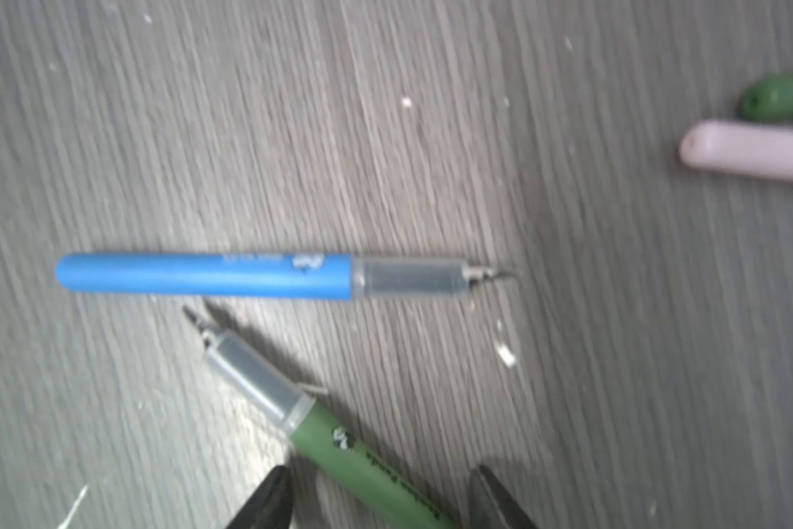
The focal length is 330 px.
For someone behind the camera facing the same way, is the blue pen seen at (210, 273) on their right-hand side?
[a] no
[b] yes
[a] no

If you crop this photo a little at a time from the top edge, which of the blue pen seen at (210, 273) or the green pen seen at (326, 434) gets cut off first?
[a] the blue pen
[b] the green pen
[a] the blue pen

